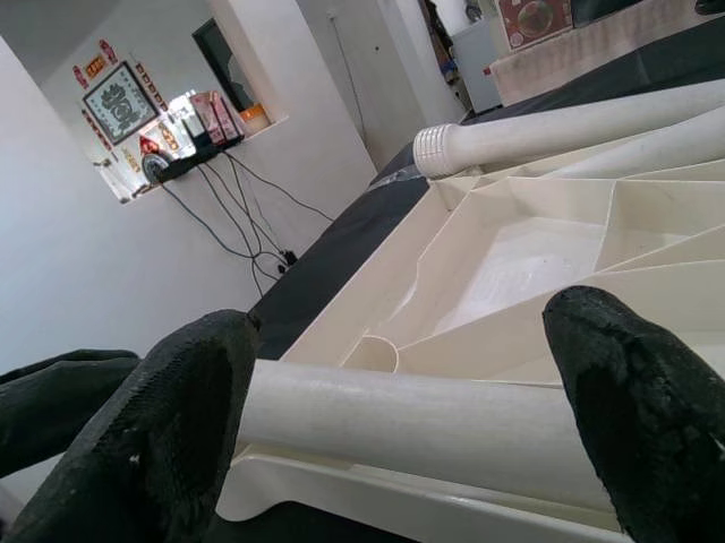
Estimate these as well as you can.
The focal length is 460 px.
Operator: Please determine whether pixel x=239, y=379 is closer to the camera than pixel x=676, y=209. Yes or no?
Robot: yes
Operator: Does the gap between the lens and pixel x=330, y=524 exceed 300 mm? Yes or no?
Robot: no
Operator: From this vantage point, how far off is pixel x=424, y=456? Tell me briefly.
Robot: It's about 156 mm away.
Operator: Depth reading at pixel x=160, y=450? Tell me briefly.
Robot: It's roughly 63 mm from the lens.
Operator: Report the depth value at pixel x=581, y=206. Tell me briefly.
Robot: Somewhere near 318 mm.
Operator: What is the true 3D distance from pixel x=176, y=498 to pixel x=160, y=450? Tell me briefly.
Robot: Looks like 8 mm.
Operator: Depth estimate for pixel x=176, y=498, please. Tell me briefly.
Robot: Approximately 66 mm.
